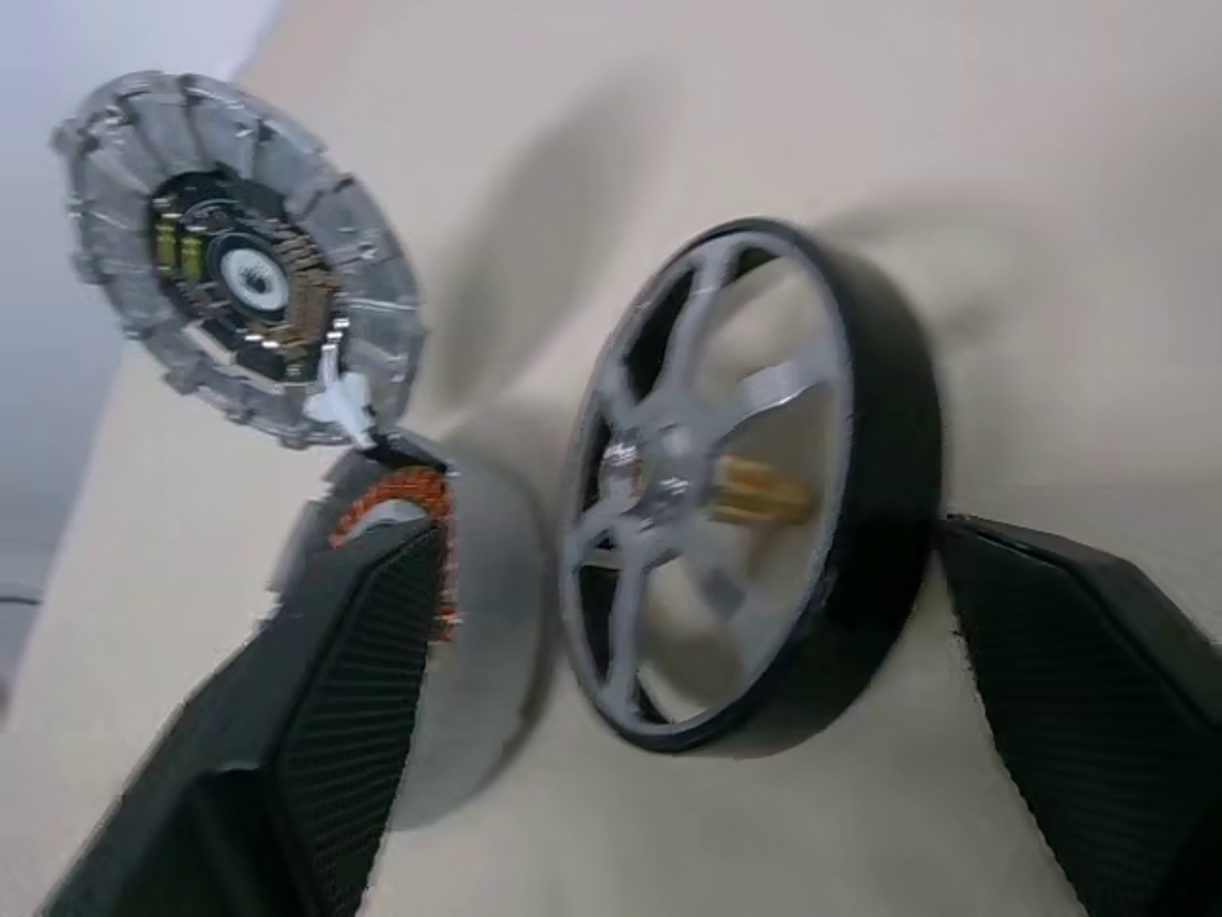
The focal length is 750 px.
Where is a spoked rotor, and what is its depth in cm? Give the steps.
Pixel: (736, 490)
Endpoints: (725, 746), (781, 224)
Size in pixels = √((781 − 725)² + (746 − 224)²) = 525 px
Real size ≈ 7.0 cm
Distance = focal length × real size / size in pixels = 750 × 7.0 / 525 = 10.0 cm
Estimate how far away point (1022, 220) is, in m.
0.107
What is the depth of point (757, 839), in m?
0.105
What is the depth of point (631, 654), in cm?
11.9
